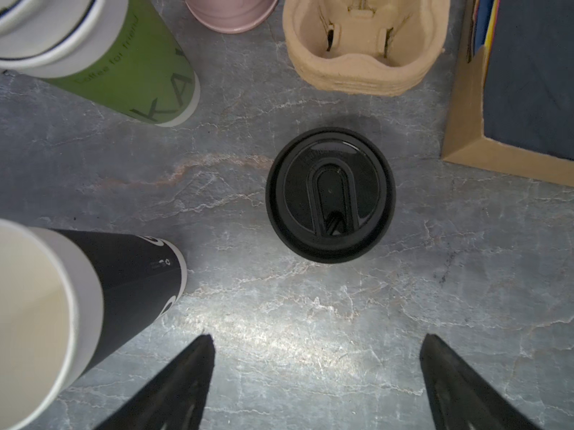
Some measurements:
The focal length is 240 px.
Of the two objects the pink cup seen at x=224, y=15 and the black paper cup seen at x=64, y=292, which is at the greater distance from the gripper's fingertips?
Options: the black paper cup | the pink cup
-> the pink cup
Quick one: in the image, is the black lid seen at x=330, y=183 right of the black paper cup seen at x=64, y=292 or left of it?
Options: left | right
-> right
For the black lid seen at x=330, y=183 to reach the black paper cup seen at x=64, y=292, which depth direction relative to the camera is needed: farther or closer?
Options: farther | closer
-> closer
